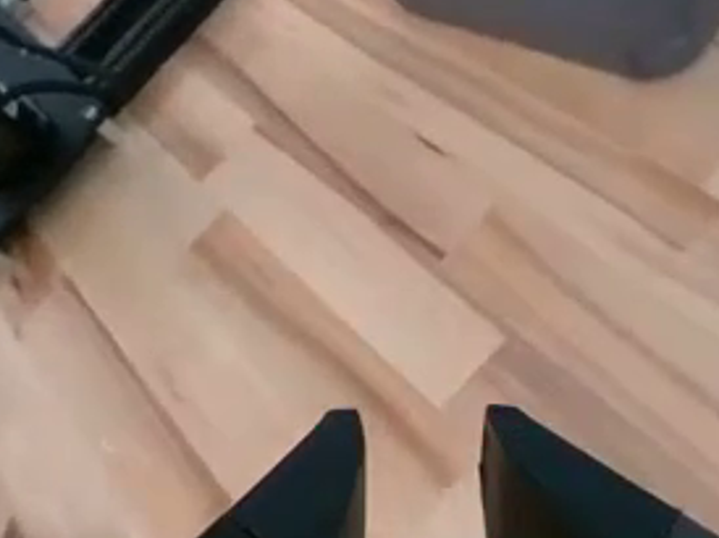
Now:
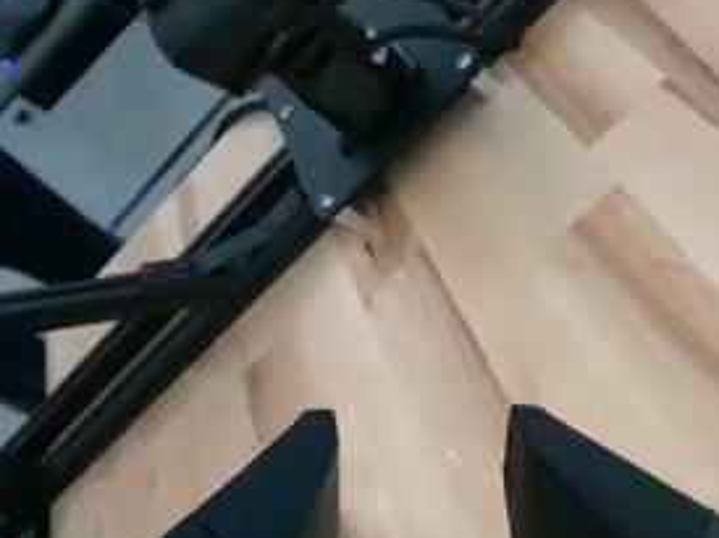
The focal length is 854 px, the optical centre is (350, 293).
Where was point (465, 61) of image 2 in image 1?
[91, 112]
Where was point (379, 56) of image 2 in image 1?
[11, 109]
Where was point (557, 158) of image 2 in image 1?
[176, 192]
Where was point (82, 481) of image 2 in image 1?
out of view
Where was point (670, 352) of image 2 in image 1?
[272, 334]
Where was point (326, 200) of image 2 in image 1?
out of view
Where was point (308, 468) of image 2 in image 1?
on the gripper
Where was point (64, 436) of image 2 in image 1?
out of view
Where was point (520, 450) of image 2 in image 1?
on the gripper
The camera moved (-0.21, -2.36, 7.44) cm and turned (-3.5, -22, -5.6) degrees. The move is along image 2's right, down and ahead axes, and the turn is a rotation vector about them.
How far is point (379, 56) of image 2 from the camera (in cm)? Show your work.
In image 1: (11, 109)
Lens distortion: small
Without the rotation = (11, 109) rotated by (3.5, 22, 5.6) degrees = (373, 52)
Disparity in x = 373 − 379 = -6 px, too small to triangulate
Depth by eye ≈ 46.6 cm
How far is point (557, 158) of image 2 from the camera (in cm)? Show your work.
In image 1: (176, 192)
Lens distortion: small
Without the rotation = (176, 192) rotated by (3.5, 22, 5.6) degrees = (521, 138)
Disparity in x = 521 − 557 = -36 px
Pixels from centre = 521 − 350 = 171 px
Depth = (focal length × move right − pixels from centre × move ahead) ÷ disparity = (854 × (-0.21) − 171 × 7.44) ÷ (-36) = (-179.34 − 1272.24) ÷ (-36) = -1451.58 ÷ (-36) = 40.3 cm
